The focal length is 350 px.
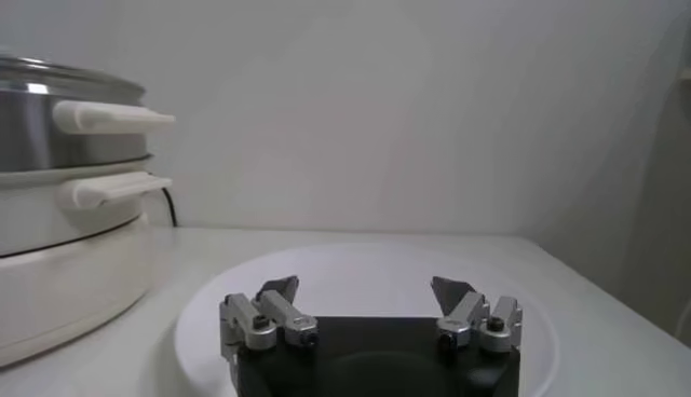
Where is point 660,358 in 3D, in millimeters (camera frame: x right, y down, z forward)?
(262, 134, 296)

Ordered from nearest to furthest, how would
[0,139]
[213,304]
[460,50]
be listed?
[0,139] → [213,304] → [460,50]

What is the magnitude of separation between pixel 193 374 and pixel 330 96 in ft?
1.544

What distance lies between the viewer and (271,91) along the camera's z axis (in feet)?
1.957

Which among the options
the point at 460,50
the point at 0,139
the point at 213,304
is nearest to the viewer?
the point at 0,139

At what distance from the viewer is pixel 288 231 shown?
2.124ft

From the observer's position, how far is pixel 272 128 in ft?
2.003

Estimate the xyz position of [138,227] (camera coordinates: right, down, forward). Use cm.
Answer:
(-21.3, 2.7, 35.6)

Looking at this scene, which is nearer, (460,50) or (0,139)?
(0,139)

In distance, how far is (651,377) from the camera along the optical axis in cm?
27.4

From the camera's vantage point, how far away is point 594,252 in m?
0.648

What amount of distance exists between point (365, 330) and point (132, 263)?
0.947ft

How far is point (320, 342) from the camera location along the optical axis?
0.477ft

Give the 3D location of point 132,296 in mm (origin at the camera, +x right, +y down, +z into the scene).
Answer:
(-215, 95, 347)

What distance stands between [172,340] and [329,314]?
0.468 ft

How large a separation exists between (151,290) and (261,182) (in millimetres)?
278

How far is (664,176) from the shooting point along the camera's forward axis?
0.611 meters

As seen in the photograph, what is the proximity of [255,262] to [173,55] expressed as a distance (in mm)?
416

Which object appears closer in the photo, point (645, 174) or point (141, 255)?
point (141, 255)

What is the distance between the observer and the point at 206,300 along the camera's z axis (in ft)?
1.037

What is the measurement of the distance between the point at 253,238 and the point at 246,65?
291 mm

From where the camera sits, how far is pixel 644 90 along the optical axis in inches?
22.88

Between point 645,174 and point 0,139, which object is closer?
point 0,139
